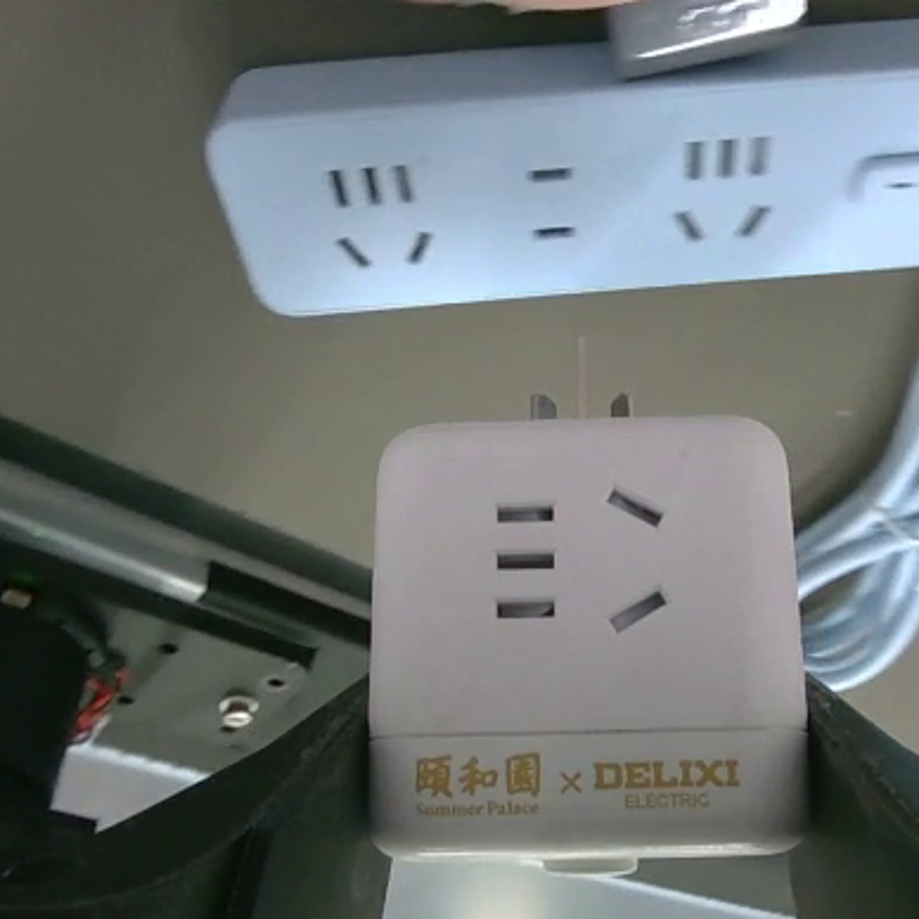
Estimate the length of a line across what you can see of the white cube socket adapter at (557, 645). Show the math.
Physical size: about 5.4 cm
Endpoints: (373, 649), (800, 640)
Size in the image = sqrt((800 - 373)^2 + (649 - 640)^2) = 427 px
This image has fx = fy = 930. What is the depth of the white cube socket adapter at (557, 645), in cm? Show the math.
Depth = focal length * physical size / size in the image = 930 * 5.4 / 427 = 11.8 cm
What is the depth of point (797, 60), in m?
0.172
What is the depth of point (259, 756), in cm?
10.5
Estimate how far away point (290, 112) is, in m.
0.169
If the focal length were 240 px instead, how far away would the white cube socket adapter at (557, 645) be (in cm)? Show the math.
Depth = focal length * physical size / size in the image = 240 * 5.4 / 427 = 3.0 cm
